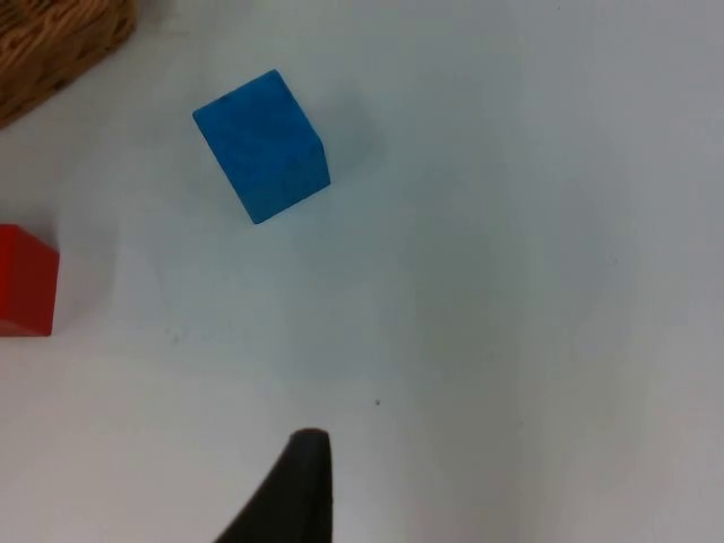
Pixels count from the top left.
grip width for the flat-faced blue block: 50 mm
